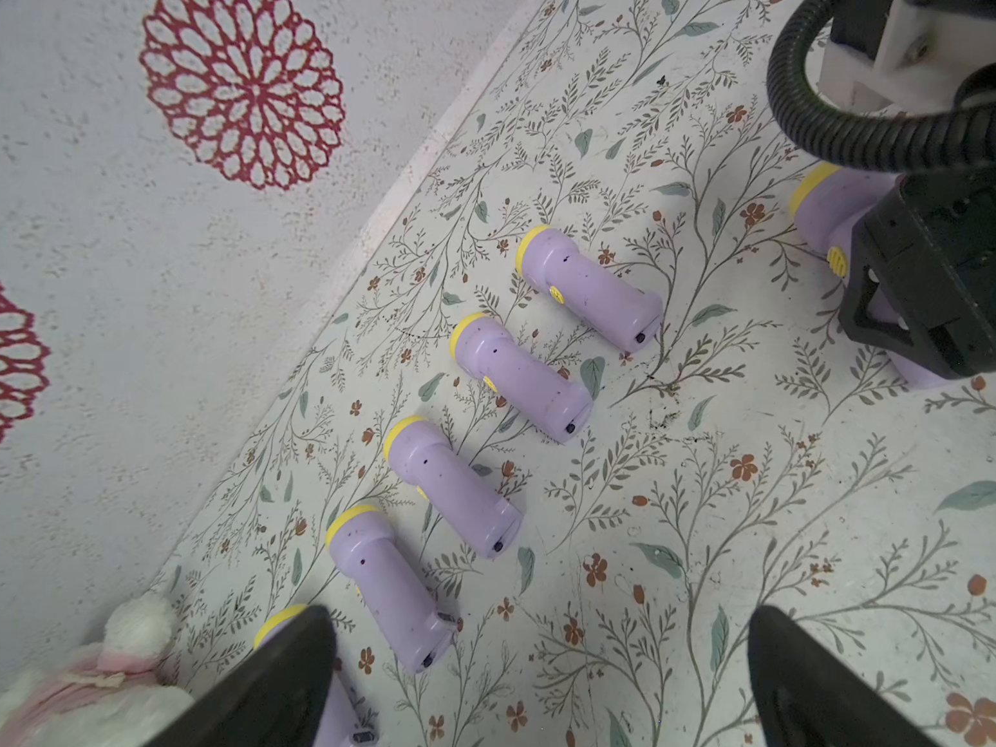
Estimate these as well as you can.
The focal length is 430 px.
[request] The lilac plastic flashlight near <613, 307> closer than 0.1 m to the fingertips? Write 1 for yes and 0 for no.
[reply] 0
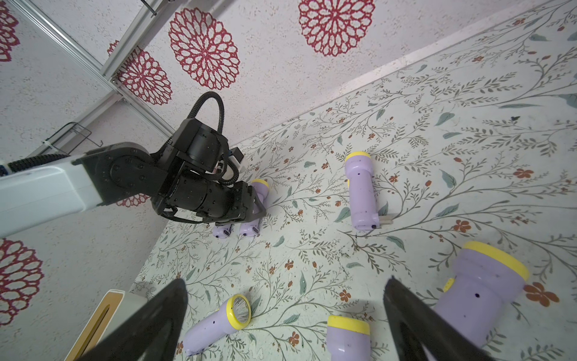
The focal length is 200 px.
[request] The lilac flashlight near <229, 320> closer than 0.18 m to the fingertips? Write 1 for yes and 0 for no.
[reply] 0
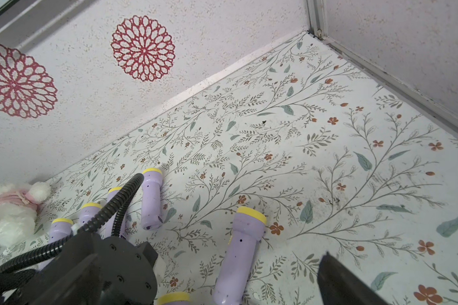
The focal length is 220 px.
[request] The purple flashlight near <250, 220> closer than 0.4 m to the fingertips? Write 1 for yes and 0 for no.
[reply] 1
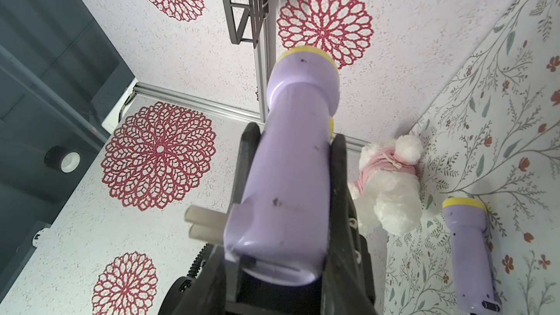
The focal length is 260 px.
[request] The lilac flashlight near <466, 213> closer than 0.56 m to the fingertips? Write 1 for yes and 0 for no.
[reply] 1
